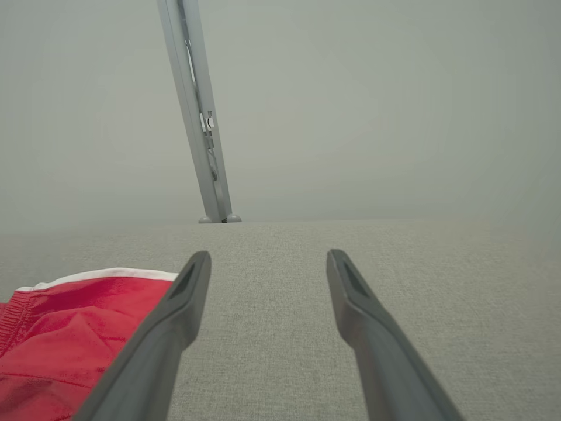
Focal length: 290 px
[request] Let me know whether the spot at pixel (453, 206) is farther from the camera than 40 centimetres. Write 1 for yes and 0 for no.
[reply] 1
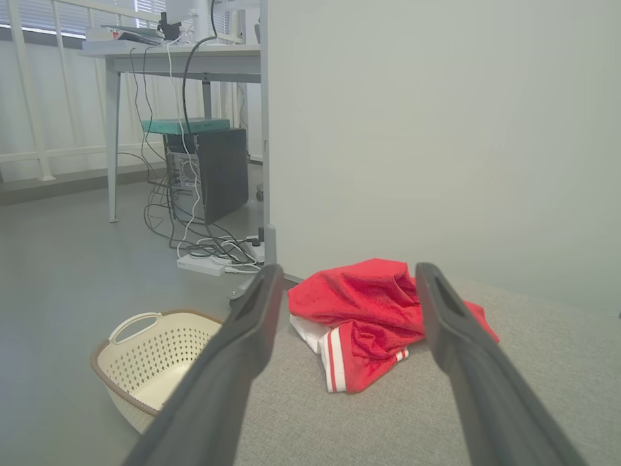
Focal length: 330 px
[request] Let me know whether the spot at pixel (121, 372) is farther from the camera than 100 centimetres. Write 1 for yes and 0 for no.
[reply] 0
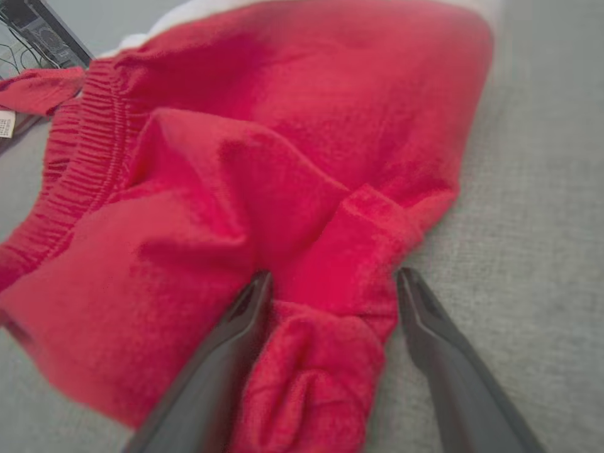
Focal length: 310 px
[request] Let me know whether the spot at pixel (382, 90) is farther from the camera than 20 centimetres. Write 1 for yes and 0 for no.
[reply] 0
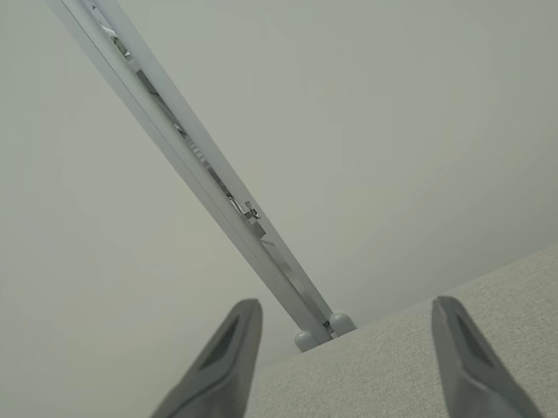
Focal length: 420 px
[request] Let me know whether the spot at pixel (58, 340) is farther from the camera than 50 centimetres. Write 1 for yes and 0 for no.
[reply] 1
